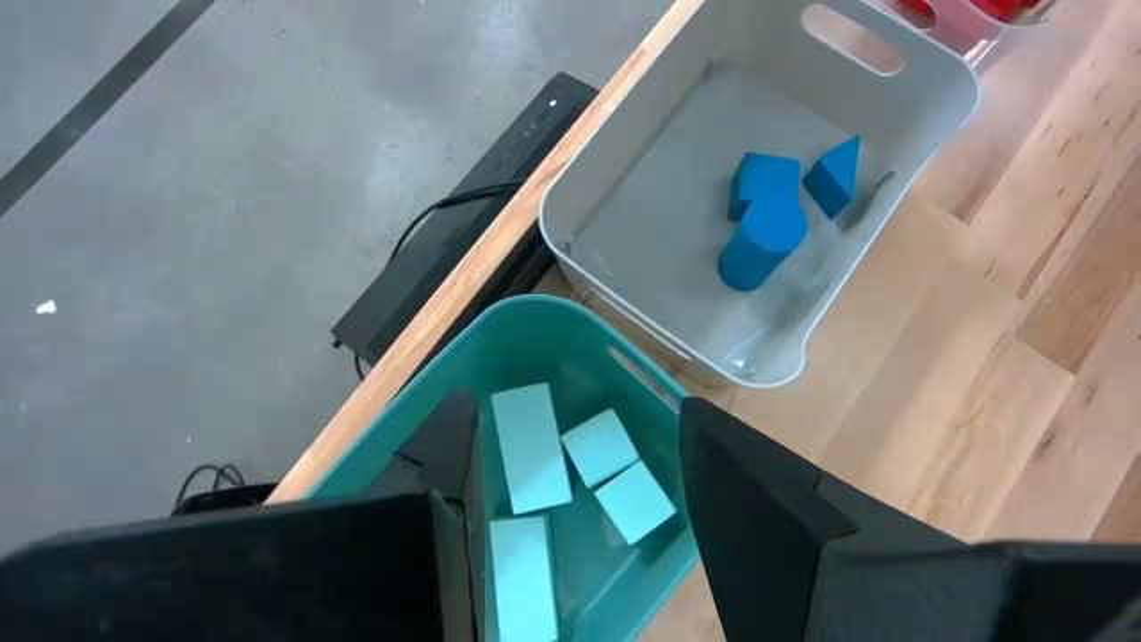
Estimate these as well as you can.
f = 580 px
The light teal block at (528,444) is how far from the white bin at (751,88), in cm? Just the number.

25.1

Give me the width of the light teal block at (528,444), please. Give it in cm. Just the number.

2.9

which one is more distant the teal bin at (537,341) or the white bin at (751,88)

white bin

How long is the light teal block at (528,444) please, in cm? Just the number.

5.8

